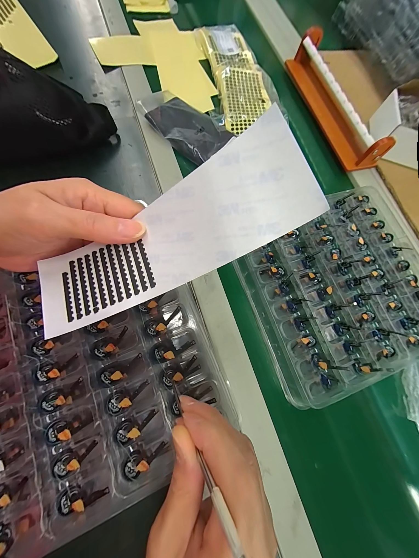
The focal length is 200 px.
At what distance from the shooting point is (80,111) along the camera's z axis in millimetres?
279

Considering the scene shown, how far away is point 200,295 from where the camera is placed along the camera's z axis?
27.8cm

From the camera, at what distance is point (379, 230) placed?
0.32 metres

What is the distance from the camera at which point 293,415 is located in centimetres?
66.6

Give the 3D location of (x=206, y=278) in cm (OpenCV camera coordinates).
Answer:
(-0.4, -0.1, 28.6)

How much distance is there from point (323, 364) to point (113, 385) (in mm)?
235

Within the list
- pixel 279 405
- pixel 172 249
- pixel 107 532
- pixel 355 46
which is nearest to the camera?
pixel 172 249

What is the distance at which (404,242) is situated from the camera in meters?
0.31

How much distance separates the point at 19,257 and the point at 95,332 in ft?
0.28

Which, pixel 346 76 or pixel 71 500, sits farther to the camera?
pixel 346 76

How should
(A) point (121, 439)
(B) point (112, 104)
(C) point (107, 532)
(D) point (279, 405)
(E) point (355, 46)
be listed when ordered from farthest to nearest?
1. (D) point (279, 405)
2. (E) point (355, 46)
3. (B) point (112, 104)
4. (C) point (107, 532)
5. (A) point (121, 439)

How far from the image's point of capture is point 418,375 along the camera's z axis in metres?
0.28

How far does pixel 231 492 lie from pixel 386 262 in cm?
35.5

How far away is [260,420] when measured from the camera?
0.799 ft

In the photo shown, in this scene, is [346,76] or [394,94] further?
[346,76]

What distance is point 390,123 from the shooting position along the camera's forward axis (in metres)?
0.34

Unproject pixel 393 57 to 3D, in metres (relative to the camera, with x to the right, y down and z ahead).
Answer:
(0.389, -0.470, 0.427)

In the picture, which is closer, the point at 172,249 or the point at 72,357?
the point at 172,249

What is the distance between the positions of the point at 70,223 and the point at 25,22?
1.871 feet

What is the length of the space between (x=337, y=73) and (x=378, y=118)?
0.28 meters

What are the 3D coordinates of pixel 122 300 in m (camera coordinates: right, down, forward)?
(-0.060, 0.015, 0.138)

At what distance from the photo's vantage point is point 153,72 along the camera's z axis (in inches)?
16.13

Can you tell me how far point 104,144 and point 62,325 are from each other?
326 mm
